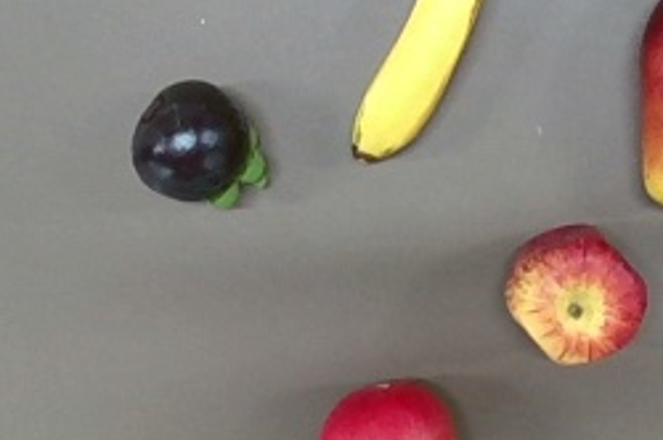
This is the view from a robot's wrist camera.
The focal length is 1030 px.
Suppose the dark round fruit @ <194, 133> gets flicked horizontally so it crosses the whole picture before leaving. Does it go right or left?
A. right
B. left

A

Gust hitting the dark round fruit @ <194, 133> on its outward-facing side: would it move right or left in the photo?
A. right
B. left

A

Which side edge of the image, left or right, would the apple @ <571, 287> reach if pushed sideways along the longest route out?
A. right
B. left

B

